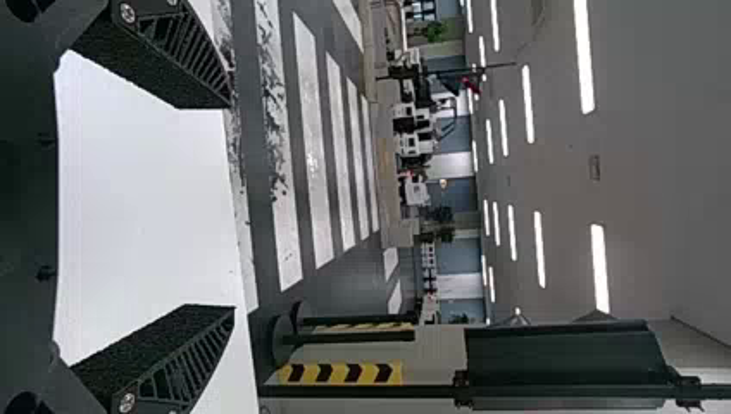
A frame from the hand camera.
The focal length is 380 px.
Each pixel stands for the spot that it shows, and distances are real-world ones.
Based on this photo, what's the distance between point (292,268) and point (299,375)?

approximately 0.74 meters

Can you tell how far point (419,282) is from the camera?

approximately 12.38 meters

Quick one: depth of point (349,16)?

approximately 5.53 meters

What's the distance from my viewpoint to point (295,275)?

approximately 2.82 meters

Find the distance between point (433,287) and the camera.

approximately 12.35 meters

How far apart, point to point, are point (349,16) and point (295,275)?

approximately 4.30 meters

For this image, determine the depth of point (299,375).

approximately 2.36 meters

